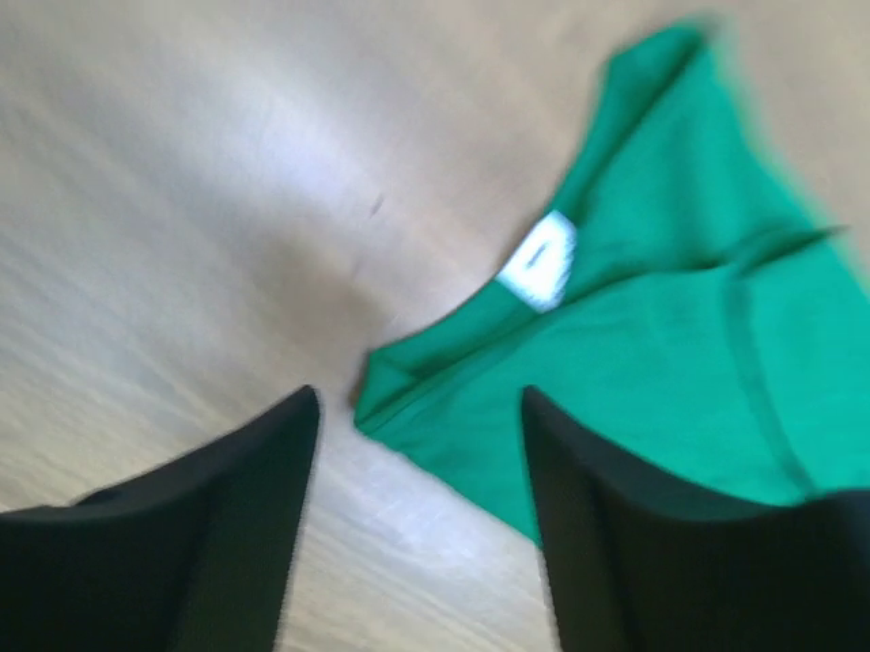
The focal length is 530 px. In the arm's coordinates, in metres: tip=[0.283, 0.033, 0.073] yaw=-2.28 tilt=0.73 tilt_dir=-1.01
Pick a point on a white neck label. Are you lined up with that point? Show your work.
White neck label: at (536, 272)
Spot straight below the gripper: (378, 339)
Gap right in the picture ≈ 0.069 m
Gap up in the picture ≈ 0.026 m
Picture right, in the arm's axes = (cos(yaw), sin(yaw)) = (cos(-2.28), sin(-2.28)) = (-0.651, -0.759)
Picture up, in the arm's axes = (-sin(yaw), cos(yaw)) = (0.759, -0.651)
Move = gap right × picture right + gap up × picture up = 0.069 × (-0.651, -0.759) + 0.026 × (0.759, -0.651) = (-0.025, -0.069) m
New position = tip + move = (0.283, 0.033) + (-0.025, -0.069) = (0.258, -0.036) m
Length of the move = √((-0.025)² + (-0.069)²) = 0.073 m
Lined up (within 0.02 m)? 0.073 ≥ 0.02, so no
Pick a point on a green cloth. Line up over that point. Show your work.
Green cloth: at (704, 340)
Spot straight below the gripper: (378, 339)
Gap right in the picture ≈ 0.157 m
Gap up in the picture ≈ -0.008 m
Picture right, in the arm's axes = (cos(yaw), sin(yaw)) = (cos(-2.28), sin(-2.28)) = (-0.651, -0.759)
Picture up, in the arm's axes = (-sin(yaw), cos(yaw)) = (0.759, -0.651)
Move = gap right × picture right + gap up × picture up = 0.157 × (-0.651, -0.759) + (-0.008) × (0.759, -0.651) = (-0.108, -0.114) m
New position = tip + move = (0.283, 0.033) + (-0.108, -0.114) = (0.175, -0.081) m
Length of the move = √((-0.108)² + (-0.114)²) = 0.157 m
Lined up to begin with (within 0.02 m)? 0.157 ≥ 0.02, so no
